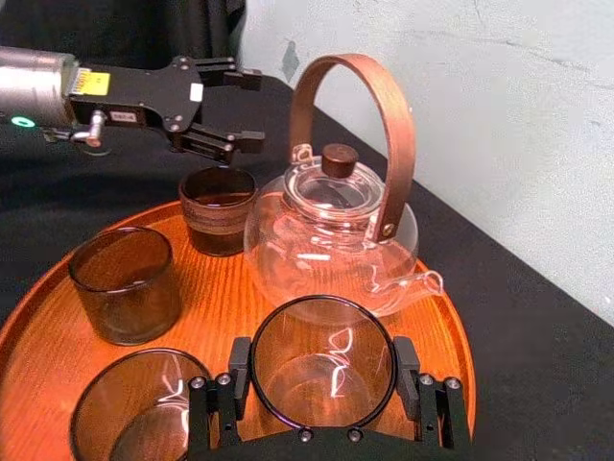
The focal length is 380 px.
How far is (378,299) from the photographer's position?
10.52 inches

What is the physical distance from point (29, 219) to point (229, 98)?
1.343ft

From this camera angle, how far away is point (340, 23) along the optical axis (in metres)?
0.582

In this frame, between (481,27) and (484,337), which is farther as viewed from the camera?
(481,27)

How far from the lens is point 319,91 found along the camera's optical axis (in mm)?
675

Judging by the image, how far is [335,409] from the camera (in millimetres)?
193

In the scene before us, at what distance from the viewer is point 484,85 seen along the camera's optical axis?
0.390 metres

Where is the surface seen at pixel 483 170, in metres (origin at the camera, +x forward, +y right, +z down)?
(0.416, 0.192, -0.073)

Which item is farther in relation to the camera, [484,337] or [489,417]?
[484,337]

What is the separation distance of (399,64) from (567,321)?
1.169 ft

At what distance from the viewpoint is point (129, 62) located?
0.898 metres

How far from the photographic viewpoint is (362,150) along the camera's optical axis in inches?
22.24

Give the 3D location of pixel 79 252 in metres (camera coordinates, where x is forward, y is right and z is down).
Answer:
(0.264, -0.162, 0.011)

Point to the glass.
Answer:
(322, 360)

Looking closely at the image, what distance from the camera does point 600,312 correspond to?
0.342 meters

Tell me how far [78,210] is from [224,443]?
351mm

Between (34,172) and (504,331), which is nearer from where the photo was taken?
(504,331)

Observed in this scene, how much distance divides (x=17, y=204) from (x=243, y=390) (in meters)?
0.385
